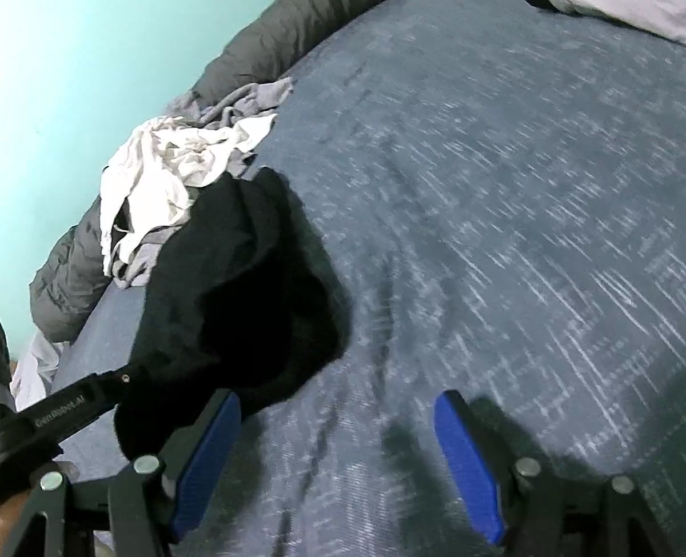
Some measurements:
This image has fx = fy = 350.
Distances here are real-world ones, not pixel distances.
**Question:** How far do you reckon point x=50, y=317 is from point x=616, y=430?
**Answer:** 1293 mm

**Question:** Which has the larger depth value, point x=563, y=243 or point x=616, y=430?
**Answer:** point x=563, y=243

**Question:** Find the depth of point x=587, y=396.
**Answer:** 90 mm

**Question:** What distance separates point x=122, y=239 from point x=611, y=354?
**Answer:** 715 mm

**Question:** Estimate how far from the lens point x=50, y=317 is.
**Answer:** 847 mm

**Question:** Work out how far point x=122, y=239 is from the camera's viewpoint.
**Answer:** 579 mm

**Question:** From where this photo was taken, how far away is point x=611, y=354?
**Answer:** 91 mm

